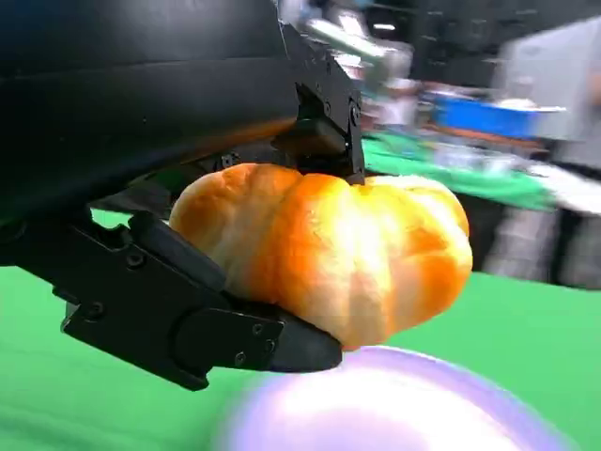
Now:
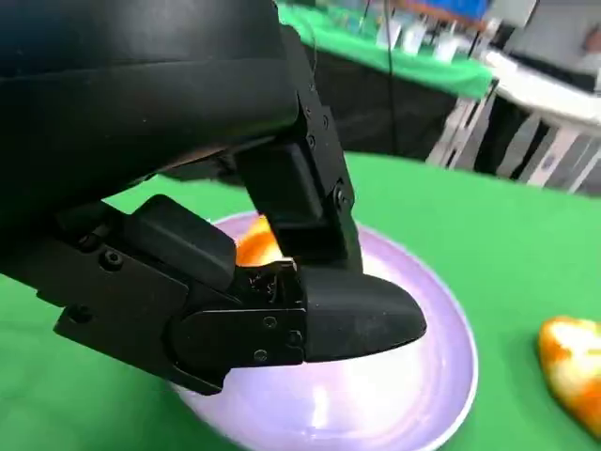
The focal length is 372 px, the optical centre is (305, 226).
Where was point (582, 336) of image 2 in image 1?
out of view
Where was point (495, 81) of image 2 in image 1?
[554, 193]
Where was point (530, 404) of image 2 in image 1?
out of view
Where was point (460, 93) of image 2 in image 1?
[519, 206]
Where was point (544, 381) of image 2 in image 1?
out of view
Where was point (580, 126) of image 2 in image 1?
out of view
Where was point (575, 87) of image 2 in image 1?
out of view
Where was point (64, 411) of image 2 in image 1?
out of view
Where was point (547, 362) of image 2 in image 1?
out of view
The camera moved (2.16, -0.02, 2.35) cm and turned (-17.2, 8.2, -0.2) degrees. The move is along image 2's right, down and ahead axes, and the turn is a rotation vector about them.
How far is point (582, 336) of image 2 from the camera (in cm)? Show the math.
Same point in image 1: out of view, so can't triangulate
Depth by eye ~ 24.1 cm
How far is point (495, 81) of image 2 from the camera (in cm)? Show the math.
Same point in image 1: (554, 193)
Lens distortion: small
With the camera's turn undone = (554, 193) rotated by (17.2, -8.2, 0.2) degrees = (498, 82)
Disparity in x = 498 - 495 = 3 px, too small to triangulate
Depth by eye ~ 90.0 cm
